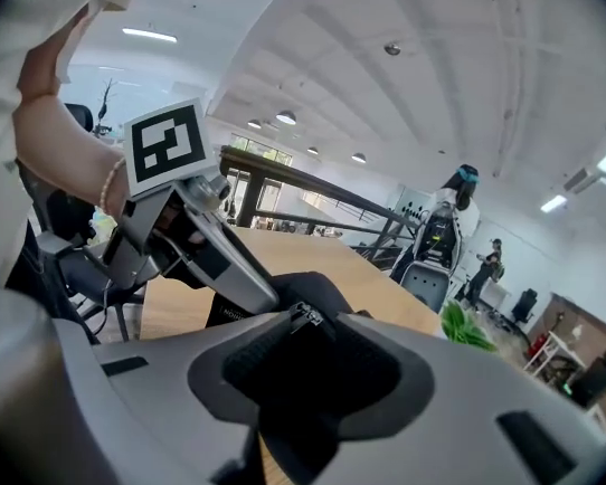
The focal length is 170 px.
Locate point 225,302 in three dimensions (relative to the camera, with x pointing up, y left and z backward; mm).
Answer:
(-60, 77, -157)

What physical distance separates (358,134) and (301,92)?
8.818 ft

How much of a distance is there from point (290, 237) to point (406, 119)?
17.567 feet

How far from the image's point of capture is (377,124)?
4.456m

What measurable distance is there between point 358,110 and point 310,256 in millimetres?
5556

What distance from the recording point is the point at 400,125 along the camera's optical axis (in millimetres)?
3999

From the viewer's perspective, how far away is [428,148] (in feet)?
14.593

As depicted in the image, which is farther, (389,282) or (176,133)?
(389,282)

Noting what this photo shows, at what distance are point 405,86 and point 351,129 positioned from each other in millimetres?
2997

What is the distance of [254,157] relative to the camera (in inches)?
23.54

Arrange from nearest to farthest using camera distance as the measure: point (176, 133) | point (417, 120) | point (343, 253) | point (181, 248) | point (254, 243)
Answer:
point (176, 133)
point (181, 248)
point (254, 243)
point (343, 253)
point (417, 120)

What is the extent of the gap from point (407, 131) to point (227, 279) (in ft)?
20.540

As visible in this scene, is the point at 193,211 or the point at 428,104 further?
the point at 428,104

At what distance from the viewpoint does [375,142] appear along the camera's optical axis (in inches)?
212.74

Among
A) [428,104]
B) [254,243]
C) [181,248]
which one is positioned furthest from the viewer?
[428,104]

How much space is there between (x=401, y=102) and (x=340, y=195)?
4.372 meters

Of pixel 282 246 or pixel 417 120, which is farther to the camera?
pixel 417 120

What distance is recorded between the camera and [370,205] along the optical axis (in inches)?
47.21

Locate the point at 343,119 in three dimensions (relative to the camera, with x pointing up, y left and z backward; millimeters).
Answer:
(4212, -1372, -4822)

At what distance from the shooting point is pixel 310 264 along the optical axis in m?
0.549

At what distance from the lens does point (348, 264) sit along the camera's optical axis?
0.664m

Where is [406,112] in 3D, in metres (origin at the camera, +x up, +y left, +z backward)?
(3.445, -2.740, -3.296)

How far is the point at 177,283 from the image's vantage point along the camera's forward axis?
0.277 meters
